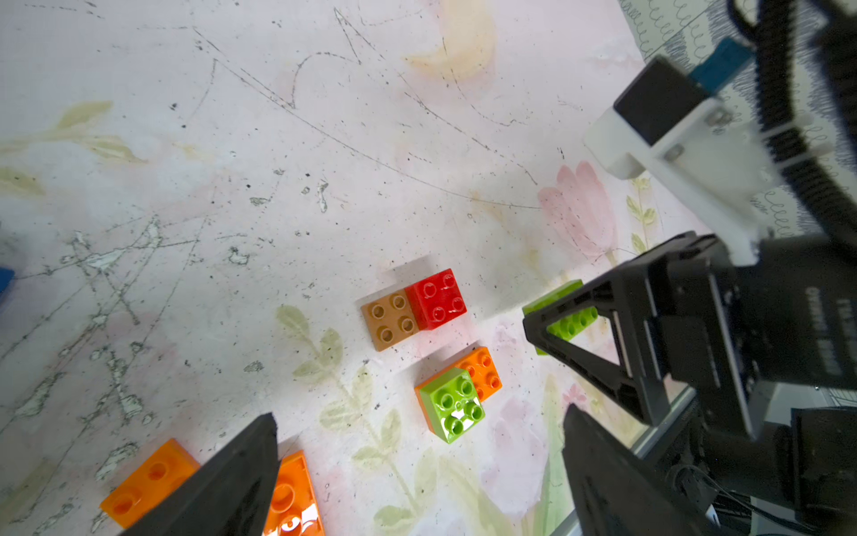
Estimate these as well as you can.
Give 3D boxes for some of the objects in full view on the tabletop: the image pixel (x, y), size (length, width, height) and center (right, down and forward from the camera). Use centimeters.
red toy brick: [436, 299], [3.4, 3.1, 3.3], [0.2, 2.2, 21.8] cm

